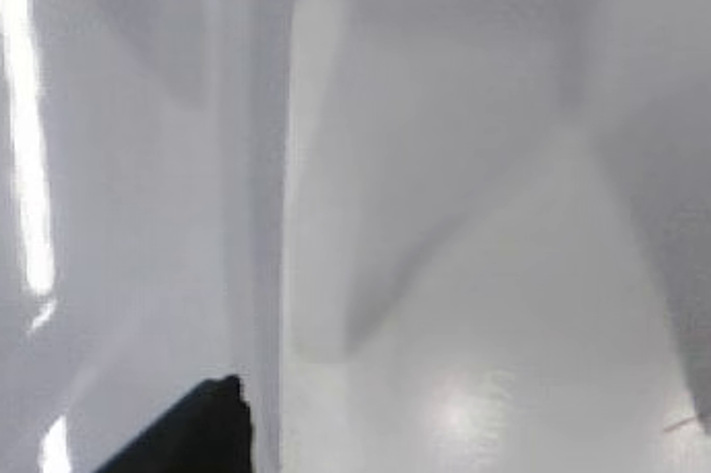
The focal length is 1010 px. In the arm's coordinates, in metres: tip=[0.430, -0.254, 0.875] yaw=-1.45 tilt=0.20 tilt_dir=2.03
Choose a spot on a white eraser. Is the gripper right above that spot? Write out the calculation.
White eraser: at (540, 286)
Going straight down, the gripper lands at: (510, 368)
Gap right in the image ≈ 0.003 m
Gap up in the image ≈ 0.012 m
Image right, in the arm's axes = (cos(yaw), sin(yaw)) = (cos(-1.45), sin(-1.45)) = (0.121, -0.993)
Image up, in the arm's axes = (-sin(yaw), cos(yaw)) = (0.993, 0.121)
Move = gap right · image right + gap up · image up = 0.003 · (0.121, -0.993) + 0.012 · (0.993, 0.121) = (0.012, -0.002) m
Goal = tip + move = (0.430, -0.254) + (0.012, -0.002) = (0.442, -0.256) m
Distance to move = √(0.012² + (-0.002)²) = 0.012 m
Lined up (within 0.02 m)? 0.012 < 0.02, so yes
